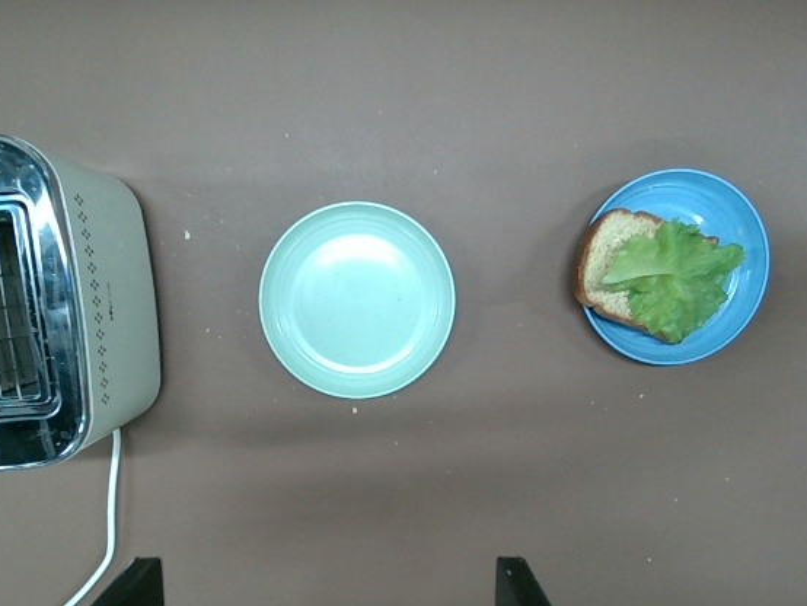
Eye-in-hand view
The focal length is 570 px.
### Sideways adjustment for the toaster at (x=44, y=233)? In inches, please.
left 8.8

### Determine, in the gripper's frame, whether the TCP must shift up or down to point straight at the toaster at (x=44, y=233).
up

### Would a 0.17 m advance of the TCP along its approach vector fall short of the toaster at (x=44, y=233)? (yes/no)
Yes

